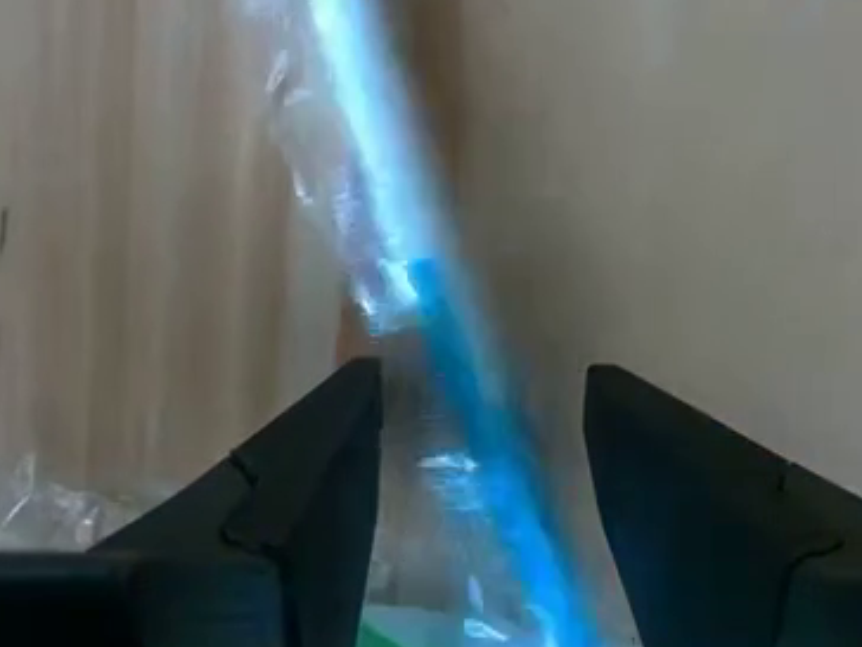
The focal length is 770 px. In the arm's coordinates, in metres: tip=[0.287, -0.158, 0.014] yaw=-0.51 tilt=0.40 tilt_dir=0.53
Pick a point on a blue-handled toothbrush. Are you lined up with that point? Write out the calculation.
Blue-handled toothbrush: at (403, 268)
Where the gripper would land: (478, 406)
Offset right in the image ≈ -0.011 m
Offset up in the image ≈ 0.020 m
Image right, in the arm's axes = (cos(yaw), sin(yaw)) = (cos(-0.51), sin(-0.51)) = (0.873, -0.488)
Image up, in the arm's axes = (-sin(yaw), cos(yaw)) = (0.488, 0.873)
Move = offset right × image right + offset up × image up = -0.011 × (0.873, -0.488) + 0.020 × (0.488, 0.873) = (0.000, 0.023) m
Target = tip + move = (0.287, -0.158) + (0.000, 0.023) = (0.287, -0.135) m
Length of the move = √(0.000² + 0.023²) = 0.023 m
Lined up (within 0.02 m)? 0.023 ≥ 0.02, so no
